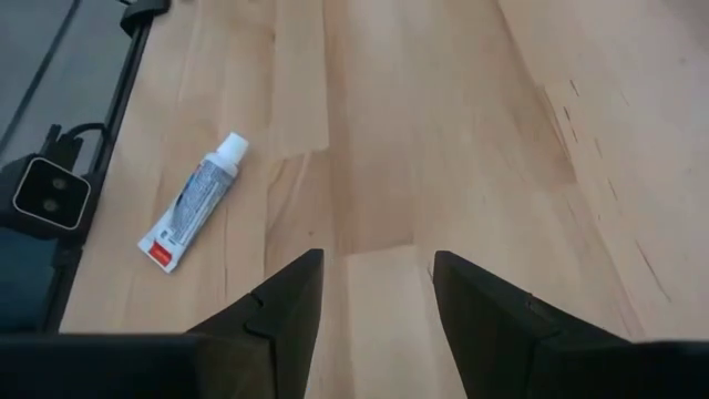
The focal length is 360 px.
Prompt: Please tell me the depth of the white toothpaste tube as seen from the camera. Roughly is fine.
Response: 237 millimeters

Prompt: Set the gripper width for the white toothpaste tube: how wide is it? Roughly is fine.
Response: 25 millimeters

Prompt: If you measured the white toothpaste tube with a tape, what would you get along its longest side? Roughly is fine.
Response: 100 millimeters

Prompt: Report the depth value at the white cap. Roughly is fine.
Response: 249 millimeters

